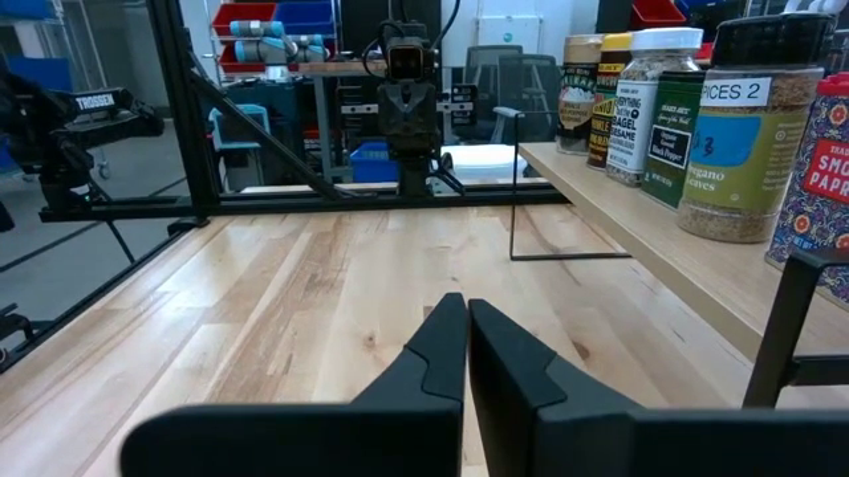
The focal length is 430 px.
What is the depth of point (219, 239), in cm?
64.5
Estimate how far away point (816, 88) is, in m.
0.183
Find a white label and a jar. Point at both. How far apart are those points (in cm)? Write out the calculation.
White label: at (744, 92), depth: about 19.3 cm
Jar: at (665, 47), depth: about 28.7 cm
Gap in the image plane: about 6.6 cm
Depth gap = 28.7 - 19.3 = 9.4 cm
Straight-line distance = sqrt(gap in the image plane^2 + depth gap^2) = sqrt(6.6^2 + 9.4^2) = 11.5 cm
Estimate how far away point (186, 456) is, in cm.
3.6
